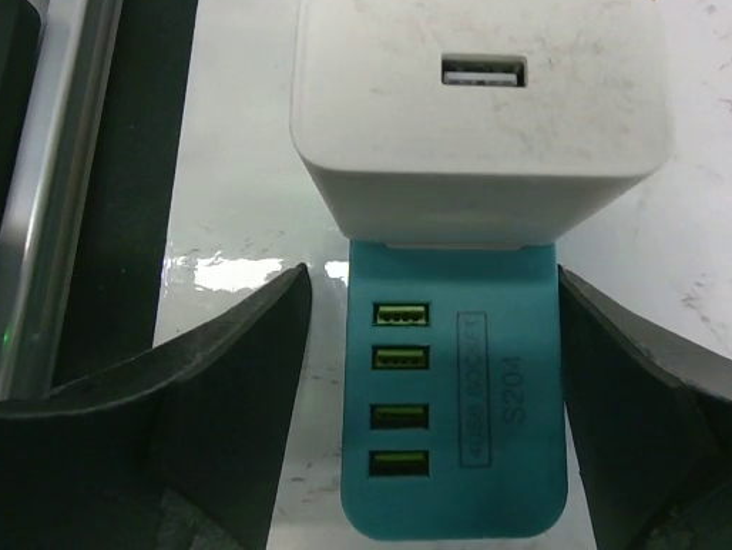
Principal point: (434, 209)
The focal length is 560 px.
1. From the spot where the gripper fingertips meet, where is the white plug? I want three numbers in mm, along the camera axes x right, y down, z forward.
(7, -35, -72)
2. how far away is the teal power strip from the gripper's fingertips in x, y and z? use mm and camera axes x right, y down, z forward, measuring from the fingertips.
(6, 30, -31)
